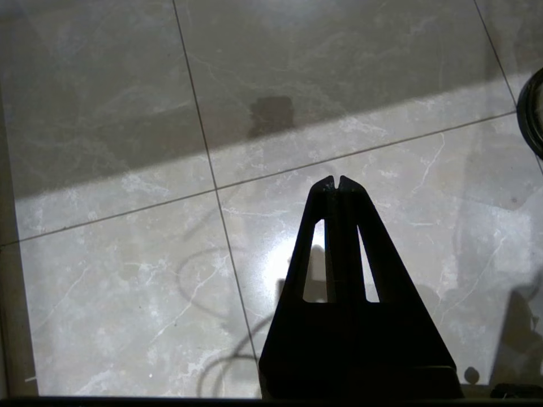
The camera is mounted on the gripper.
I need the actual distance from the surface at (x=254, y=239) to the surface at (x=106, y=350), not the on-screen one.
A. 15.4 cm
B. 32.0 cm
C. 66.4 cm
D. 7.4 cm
B
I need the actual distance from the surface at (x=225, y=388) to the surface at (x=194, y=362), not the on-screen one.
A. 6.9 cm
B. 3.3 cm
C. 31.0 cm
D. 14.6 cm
A
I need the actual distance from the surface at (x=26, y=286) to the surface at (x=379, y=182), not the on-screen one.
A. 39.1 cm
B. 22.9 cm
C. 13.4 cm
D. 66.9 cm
D
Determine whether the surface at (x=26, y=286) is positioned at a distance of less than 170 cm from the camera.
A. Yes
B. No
A
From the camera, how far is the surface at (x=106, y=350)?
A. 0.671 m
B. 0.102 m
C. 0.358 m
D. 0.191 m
A
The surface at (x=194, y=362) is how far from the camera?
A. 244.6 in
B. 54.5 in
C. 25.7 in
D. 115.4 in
C
